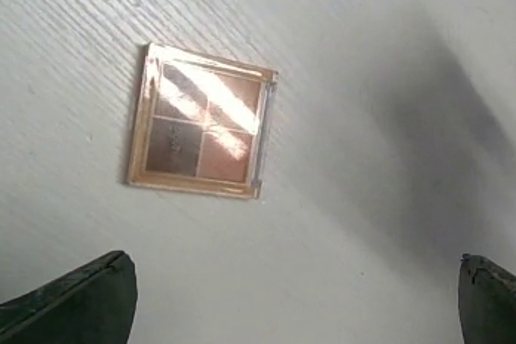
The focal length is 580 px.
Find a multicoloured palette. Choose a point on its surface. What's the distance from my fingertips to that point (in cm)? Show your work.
Where the fingertips would meet: pixel (294, 267), depth ≈ 14.9 cm
Multicoloured palette: pixel (202, 106), depth ≈ 28.9 cm
Forward = object depth − fingertip depth = 28.9 − 14.9 = 14.0 cm
Right of the fingertips ≈ -5.1 cm
Down from the fingertips ≈ -6.4 cm
Straight-line distance = √(forward² + right² + down²) = √(14.0² + (-5.1)² + (-6.4)²) = 16.2 cm
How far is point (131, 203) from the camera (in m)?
0.284
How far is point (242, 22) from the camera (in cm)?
29.8
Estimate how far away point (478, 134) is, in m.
0.391
